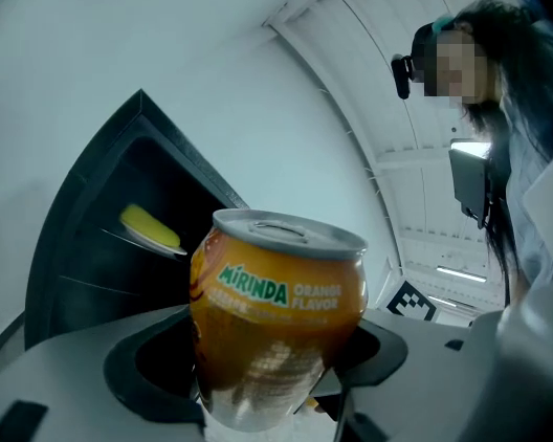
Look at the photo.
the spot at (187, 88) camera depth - 710 millimeters
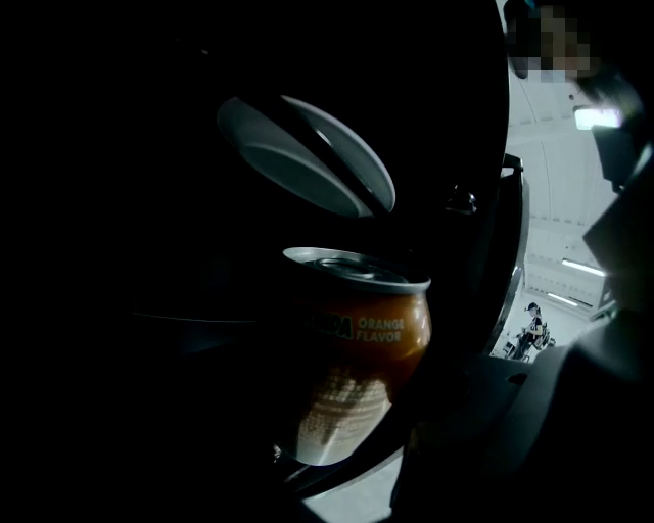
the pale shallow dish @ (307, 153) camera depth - 80 millimeters
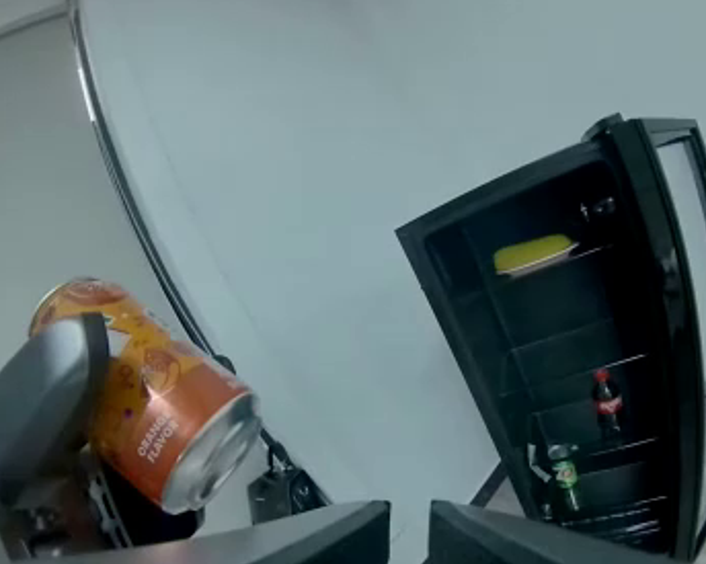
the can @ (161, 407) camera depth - 101 millimeters
